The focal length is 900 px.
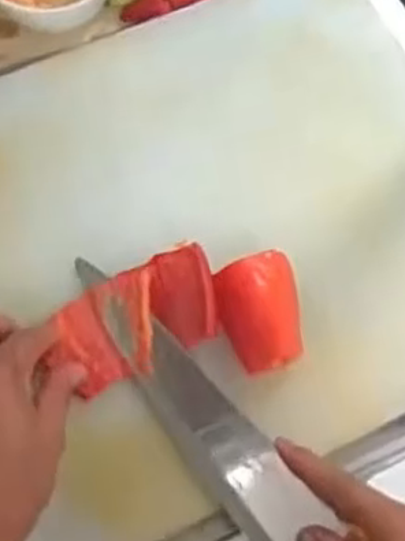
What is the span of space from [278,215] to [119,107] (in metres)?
0.14

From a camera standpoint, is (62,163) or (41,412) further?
(62,163)

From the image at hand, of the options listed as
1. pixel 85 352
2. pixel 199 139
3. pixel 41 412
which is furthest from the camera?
pixel 199 139

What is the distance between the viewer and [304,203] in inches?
24.27

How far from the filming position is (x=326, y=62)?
65.4cm

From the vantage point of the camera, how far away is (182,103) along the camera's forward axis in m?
0.65

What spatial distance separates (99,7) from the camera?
68.2 centimetres

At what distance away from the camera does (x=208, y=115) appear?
644mm

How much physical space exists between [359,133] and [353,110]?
0.02m

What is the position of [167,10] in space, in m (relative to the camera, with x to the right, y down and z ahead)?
(-0.027, -0.202, 0.685)

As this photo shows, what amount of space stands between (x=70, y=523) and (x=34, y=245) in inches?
7.05

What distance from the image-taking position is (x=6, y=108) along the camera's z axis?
2.084 ft

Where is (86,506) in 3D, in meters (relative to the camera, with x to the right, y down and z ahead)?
(-0.071, 0.143, 0.563)

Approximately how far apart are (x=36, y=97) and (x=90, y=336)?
0.18 meters

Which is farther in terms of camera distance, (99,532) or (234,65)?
(234,65)

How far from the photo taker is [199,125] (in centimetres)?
64.1

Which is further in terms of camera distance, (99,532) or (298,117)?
(298,117)

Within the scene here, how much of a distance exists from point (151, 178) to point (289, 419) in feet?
0.64

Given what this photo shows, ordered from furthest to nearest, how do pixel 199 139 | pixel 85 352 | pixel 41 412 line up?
pixel 199 139
pixel 85 352
pixel 41 412

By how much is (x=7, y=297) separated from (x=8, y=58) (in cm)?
20.8

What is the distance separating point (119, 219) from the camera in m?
0.61

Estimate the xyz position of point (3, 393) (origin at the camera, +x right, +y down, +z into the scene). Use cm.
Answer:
(-10.6, 6.5, 48.8)

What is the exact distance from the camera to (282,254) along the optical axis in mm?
578
